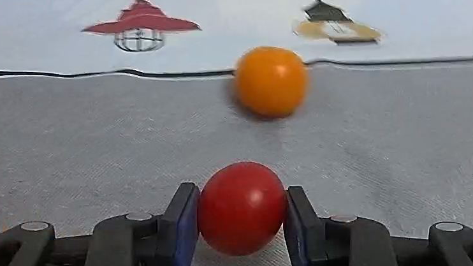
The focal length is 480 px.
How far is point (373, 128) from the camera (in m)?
0.23
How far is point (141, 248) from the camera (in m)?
0.10
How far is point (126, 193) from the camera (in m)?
0.19
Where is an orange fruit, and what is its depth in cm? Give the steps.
Location: (270, 76)
Edge pixels: (234, 81), (307, 81)
Apparent size = 307 - 234 = 73 px
True size ≈ 3.6 cm
Distance from the camera = focal length × true size / apparent size = 480 × 3.6 / 73 = 23.7 cm
